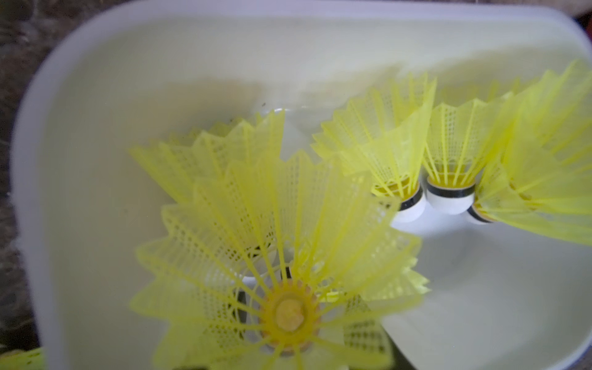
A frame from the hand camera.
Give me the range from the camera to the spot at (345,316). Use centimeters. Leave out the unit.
7.8
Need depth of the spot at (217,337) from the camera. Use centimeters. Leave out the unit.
6.8
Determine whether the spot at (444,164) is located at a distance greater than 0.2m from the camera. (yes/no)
No.
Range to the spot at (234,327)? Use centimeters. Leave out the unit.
7.5
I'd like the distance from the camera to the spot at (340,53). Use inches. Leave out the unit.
3.1
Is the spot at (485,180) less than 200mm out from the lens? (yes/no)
Yes.
